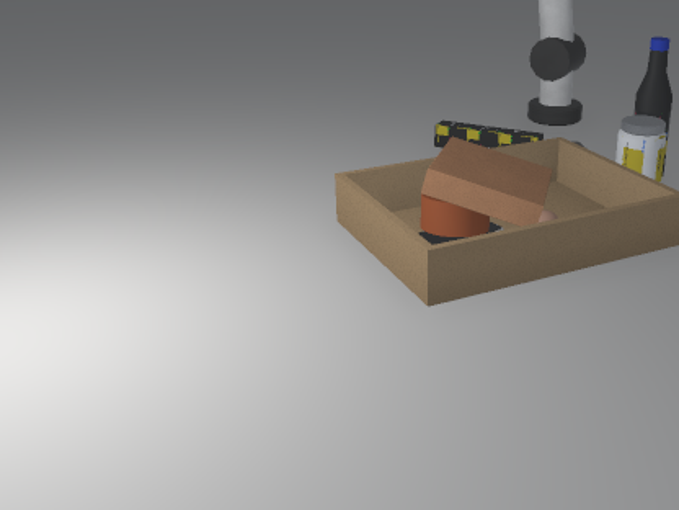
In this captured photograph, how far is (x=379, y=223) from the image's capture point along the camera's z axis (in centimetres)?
112.3

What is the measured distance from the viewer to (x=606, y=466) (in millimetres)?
742

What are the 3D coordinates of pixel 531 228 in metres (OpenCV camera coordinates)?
(0.239, -0.034, 1.042)

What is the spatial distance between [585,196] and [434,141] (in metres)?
0.358

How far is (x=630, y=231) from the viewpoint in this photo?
3.632ft

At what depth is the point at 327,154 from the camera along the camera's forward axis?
5.153 feet

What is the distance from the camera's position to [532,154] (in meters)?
1.356

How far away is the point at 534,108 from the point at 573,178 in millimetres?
396

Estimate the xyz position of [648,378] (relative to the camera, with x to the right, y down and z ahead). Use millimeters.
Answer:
(322, 129, 862)

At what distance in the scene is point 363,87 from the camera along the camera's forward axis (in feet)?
6.628

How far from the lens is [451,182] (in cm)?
109.9

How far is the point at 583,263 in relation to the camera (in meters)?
1.097

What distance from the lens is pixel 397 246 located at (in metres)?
1.081

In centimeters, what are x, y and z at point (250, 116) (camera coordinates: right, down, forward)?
(-18.3, -28.9, 181.3)
